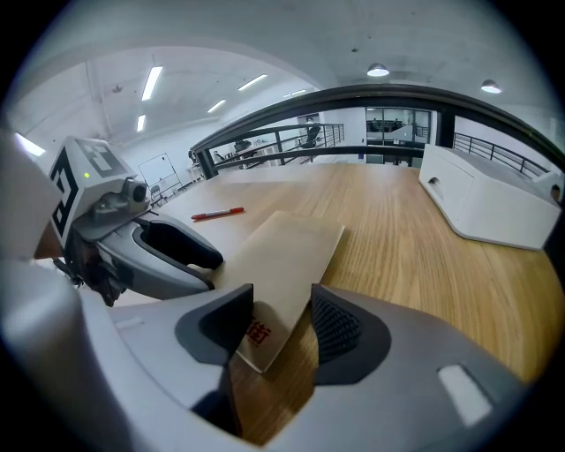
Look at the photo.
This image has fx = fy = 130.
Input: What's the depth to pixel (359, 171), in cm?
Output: ~31.7 cm
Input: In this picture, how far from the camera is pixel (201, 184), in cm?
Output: ~65.1 cm
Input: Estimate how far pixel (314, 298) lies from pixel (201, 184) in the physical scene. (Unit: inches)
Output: ~30.6 in
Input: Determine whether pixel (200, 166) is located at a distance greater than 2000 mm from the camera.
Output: Nope
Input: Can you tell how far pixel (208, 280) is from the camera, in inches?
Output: ~4.1 in
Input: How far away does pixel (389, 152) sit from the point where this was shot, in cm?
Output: ~39.3 cm
